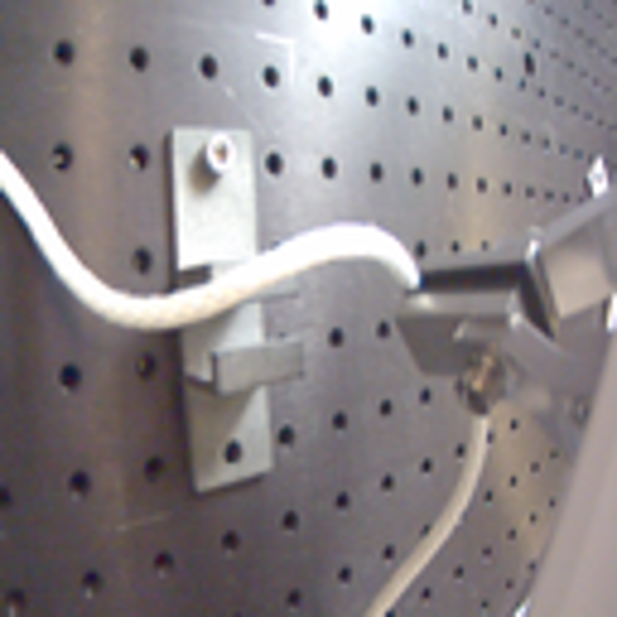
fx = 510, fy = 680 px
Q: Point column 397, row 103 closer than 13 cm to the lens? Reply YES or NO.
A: NO
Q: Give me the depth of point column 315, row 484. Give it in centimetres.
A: Maybe 19.0 cm.
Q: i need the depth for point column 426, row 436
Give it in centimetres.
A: Close to 22.6 cm.
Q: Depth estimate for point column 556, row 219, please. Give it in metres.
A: Somewhere near 0.301 m.
